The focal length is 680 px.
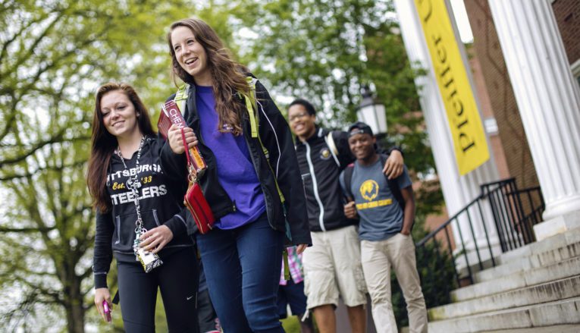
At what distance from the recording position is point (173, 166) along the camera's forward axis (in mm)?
3639

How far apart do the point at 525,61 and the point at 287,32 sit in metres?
8.28

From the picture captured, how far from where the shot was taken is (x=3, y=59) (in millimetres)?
13594

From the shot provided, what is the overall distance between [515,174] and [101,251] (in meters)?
12.8

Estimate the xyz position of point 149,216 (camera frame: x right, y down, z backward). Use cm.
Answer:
(-83, 30, -400)

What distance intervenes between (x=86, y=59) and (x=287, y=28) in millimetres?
4680

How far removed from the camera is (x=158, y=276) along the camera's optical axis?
395 centimetres

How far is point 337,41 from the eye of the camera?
16.2 m

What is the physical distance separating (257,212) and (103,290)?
1372 mm

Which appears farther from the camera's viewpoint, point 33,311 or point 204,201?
point 33,311

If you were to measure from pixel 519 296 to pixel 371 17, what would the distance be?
36.7 feet

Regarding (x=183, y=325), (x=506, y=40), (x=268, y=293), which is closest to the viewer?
(x=268, y=293)

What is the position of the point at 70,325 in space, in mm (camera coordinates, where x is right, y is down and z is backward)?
(-5954, 4306, -18438)

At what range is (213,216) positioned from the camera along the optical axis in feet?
10.9

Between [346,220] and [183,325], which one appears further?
[346,220]

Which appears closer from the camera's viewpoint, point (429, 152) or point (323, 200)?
point (323, 200)

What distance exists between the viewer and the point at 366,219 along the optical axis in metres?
6.16

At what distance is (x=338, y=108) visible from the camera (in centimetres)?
1555

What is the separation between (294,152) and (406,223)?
2.71 metres

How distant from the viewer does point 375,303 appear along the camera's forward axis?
19.6 feet

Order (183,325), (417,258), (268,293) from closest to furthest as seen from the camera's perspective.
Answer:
1. (268,293)
2. (183,325)
3. (417,258)

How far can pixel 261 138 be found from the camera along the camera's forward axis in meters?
3.53

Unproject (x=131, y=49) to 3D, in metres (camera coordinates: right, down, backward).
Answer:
(-3.70, -2.73, -15.85)
